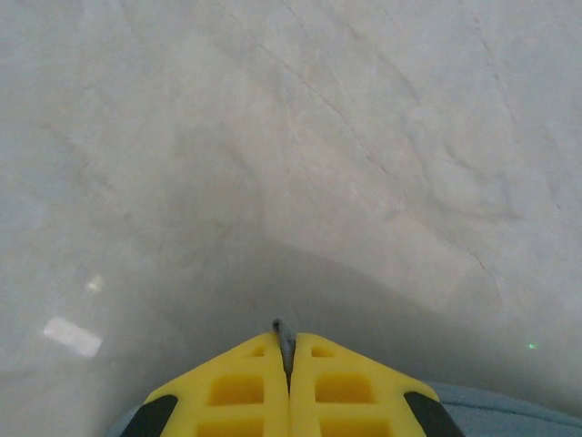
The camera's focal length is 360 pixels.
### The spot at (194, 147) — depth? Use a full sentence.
The spot at (194, 147) is at a depth of 169mm.

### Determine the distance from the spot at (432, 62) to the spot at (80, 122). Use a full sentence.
Measured in 3D, the distance from the spot at (432, 62) to the spot at (80, 122) is 175mm.

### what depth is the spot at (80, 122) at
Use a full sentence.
The depth of the spot at (80, 122) is 157mm.

